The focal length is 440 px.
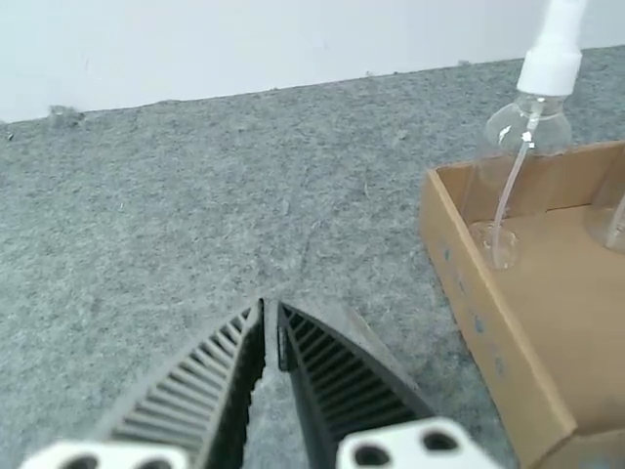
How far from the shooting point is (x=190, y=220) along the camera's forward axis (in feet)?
1.278

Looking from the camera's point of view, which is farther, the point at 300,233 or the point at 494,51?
the point at 494,51

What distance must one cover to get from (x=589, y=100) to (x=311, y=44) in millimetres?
309

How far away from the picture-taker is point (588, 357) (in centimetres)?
27.1

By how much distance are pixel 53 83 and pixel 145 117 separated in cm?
13.4

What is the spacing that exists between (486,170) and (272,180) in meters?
0.200

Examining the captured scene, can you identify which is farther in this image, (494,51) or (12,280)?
(494,51)

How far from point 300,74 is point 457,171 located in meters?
0.305

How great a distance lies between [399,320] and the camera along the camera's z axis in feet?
1.003

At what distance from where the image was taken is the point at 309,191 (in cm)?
40.4

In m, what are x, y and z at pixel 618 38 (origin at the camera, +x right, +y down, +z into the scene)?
(0.369, -0.240, 0.527)

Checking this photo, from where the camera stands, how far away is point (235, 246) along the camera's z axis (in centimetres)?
36.4

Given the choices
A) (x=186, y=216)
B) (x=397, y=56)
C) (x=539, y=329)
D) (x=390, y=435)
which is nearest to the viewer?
(x=390, y=435)

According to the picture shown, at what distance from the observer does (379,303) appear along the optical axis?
31.8cm

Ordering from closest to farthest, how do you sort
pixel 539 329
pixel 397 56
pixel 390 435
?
pixel 390 435 → pixel 539 329 → pixel 397 56

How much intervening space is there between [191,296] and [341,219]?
0.454 ft

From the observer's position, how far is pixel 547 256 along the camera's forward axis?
319 mm

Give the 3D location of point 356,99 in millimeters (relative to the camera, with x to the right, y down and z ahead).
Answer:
(51, -158, 500)

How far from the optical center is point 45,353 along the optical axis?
310 millimetres

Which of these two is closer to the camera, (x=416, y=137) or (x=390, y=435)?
(x=390, y=435)

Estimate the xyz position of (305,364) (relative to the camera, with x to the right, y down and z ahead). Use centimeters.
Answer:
(-0.2, 2.9, 10.1)

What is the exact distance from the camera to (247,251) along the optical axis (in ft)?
1.180

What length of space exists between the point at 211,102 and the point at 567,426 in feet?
1.548
